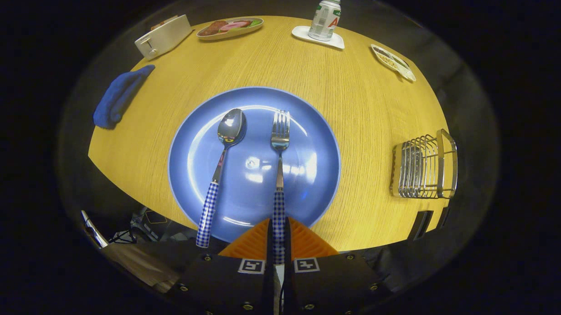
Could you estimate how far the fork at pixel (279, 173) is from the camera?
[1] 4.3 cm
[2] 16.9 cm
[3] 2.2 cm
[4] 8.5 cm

2

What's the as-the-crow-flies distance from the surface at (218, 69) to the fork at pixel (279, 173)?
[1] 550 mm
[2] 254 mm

2

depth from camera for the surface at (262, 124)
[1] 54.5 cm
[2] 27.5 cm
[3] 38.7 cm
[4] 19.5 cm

4

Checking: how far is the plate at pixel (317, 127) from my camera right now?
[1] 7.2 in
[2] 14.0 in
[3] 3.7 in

1

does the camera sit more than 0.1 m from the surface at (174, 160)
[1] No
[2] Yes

2

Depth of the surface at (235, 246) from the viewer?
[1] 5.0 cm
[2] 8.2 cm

2

